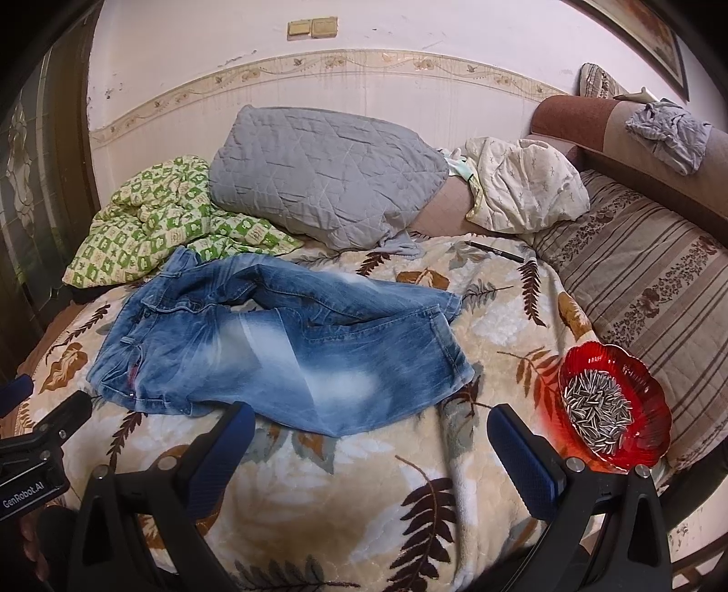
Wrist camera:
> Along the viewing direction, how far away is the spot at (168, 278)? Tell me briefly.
Depth: 43.3 centimetres.
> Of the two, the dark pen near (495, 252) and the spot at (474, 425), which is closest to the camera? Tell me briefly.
It looks like the spot at (474, 425) is nearer.
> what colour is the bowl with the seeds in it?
red
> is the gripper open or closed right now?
it's open
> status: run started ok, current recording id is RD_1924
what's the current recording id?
the current recording id is RD_1924.
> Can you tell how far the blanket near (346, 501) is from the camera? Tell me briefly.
Looks like 21.8 centimetres.
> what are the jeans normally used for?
wearing on your legs
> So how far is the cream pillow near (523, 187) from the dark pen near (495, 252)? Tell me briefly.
I get 21.9 centimetres.
